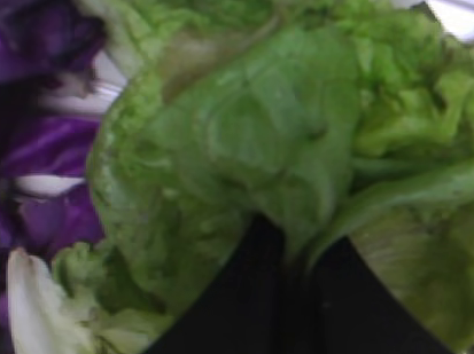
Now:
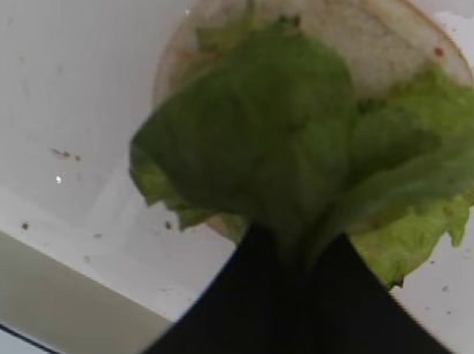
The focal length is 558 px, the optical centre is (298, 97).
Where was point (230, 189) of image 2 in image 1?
moved
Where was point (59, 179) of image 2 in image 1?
out of view
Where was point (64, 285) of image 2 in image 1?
out of view
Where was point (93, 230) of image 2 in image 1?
out of view
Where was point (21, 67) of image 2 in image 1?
out of view
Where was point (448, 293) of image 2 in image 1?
out of view
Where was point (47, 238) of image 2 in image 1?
out of view
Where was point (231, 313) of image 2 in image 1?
on the gripper
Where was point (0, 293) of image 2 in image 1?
out of view
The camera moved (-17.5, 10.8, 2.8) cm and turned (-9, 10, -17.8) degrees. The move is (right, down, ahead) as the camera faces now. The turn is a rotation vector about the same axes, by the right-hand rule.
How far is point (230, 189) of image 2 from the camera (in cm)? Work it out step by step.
In image 1: it moved, so can't triangulate
Estimated depth ≈ 9.9 cm
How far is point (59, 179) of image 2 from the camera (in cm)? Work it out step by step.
In image 1: out of view, so can't triangulate
Estimated depth ≈ 18.1 cm
